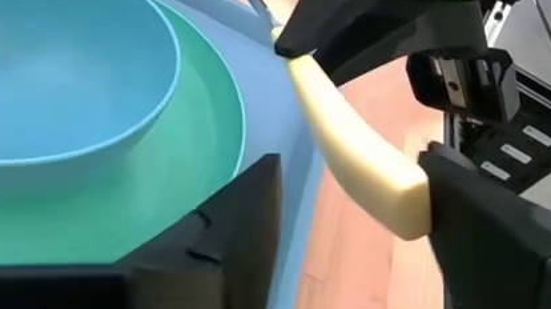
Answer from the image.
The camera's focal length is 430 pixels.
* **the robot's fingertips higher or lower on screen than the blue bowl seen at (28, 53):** lower
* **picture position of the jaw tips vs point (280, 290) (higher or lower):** higher
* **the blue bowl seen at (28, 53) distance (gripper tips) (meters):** 0.241
